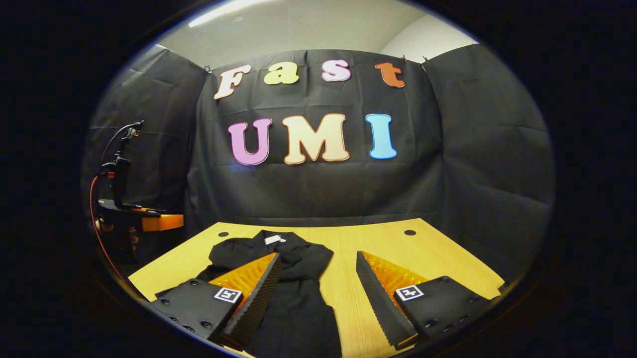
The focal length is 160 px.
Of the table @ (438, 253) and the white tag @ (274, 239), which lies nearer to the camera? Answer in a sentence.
Of the table @ (438, 253) and the white tag @ (274, 239), nearest the camera position is the table.
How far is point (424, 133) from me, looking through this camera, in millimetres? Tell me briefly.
The depth of point (424, 133) is 795 millimetres.
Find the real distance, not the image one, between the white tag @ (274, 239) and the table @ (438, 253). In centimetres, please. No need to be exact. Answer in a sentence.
In the real scene, the white tag @ (274, 239) and the table @ (438, 253) are separated by 62 centimetres, point to point.
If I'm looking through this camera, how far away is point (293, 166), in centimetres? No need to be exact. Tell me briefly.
In camera coordinates, point (293, 166) has a depth of 90 centimetres.
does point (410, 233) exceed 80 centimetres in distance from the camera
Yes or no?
no
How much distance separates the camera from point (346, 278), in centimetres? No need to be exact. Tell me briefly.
The camera is separated from point (346, 278) by 38 centimetres.
